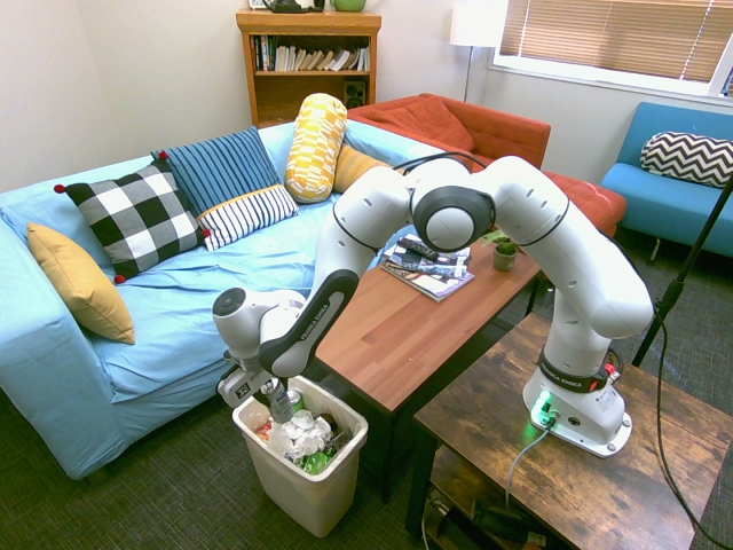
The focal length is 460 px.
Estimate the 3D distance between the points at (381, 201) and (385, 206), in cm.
1.1
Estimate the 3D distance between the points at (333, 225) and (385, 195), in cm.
10.2
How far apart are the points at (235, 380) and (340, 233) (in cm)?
40.9
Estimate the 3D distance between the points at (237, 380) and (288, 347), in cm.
21.1
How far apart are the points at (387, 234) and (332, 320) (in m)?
0.178
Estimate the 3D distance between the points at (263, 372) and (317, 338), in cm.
24.9
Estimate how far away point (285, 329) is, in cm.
81.7
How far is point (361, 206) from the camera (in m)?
0.736
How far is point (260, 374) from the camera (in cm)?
98.6
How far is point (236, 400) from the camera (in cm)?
96.3
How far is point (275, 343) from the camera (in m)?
0.806
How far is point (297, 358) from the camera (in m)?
0.813
